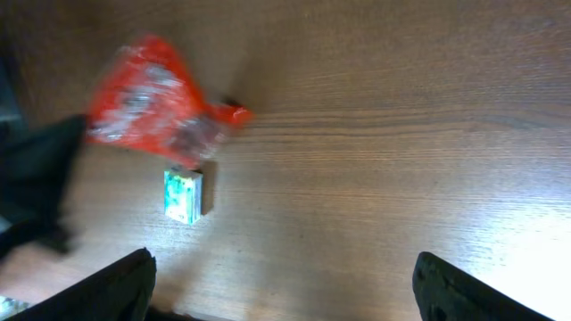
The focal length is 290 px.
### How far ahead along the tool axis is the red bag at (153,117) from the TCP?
7.5 in

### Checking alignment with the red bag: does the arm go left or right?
Left

